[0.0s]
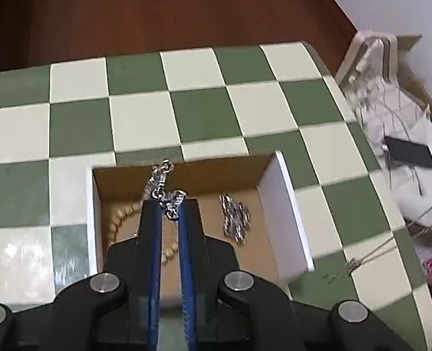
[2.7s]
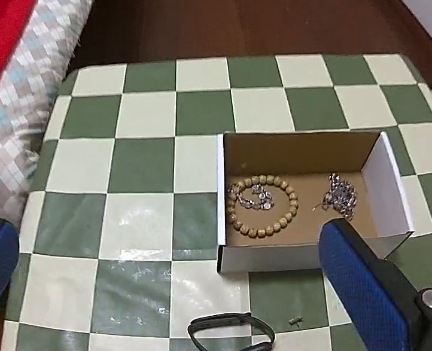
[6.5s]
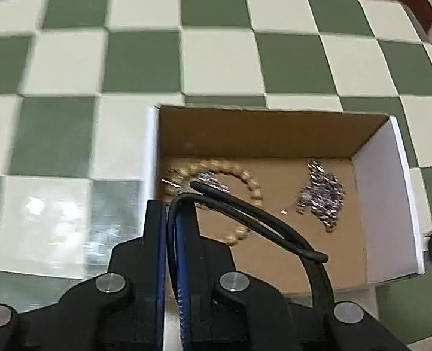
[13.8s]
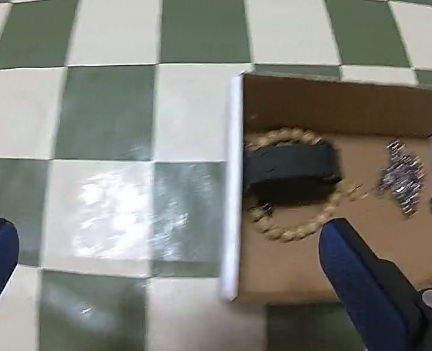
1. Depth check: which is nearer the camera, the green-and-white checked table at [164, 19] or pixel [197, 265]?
pixel [197, 265]
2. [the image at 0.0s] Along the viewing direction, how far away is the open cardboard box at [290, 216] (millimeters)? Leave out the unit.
325
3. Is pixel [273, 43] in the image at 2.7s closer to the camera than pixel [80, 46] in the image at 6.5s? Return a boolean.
False
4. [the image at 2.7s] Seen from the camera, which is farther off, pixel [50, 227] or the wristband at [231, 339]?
pixel [50, 227]
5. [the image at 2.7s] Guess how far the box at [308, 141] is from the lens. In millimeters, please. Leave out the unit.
367
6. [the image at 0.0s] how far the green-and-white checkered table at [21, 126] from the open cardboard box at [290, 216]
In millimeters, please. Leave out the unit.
312
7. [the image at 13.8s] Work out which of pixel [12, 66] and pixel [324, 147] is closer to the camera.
pixel [324, 147]
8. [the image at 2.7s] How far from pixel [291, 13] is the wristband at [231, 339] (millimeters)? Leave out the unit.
1332
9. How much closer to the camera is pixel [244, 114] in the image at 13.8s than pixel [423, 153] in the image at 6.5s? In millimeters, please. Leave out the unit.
95
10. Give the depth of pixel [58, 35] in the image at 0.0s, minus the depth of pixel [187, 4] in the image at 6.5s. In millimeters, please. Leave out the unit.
676
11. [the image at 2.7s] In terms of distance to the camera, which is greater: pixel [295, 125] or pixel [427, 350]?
pixel [295, 125]
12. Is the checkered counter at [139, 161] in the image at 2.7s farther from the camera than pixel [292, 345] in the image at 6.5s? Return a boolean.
True
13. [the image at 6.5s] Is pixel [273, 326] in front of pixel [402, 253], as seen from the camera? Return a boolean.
True
